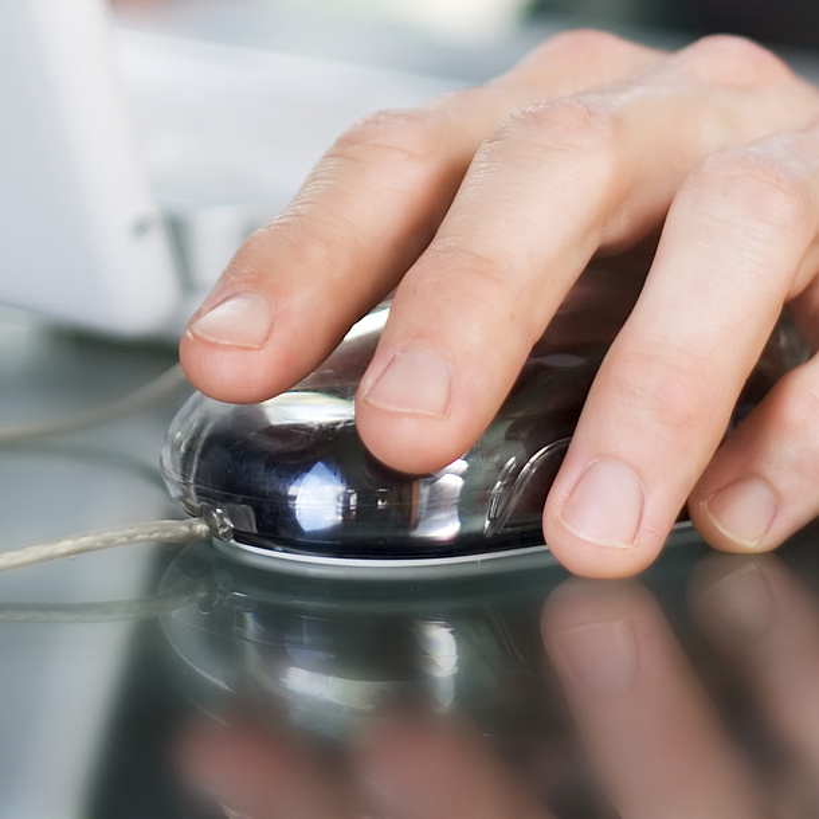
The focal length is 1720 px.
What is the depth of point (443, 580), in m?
0.243
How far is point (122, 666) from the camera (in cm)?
21.8
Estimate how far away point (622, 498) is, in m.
0.230
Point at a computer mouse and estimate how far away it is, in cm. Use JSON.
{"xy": [392, 512], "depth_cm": 24.1}
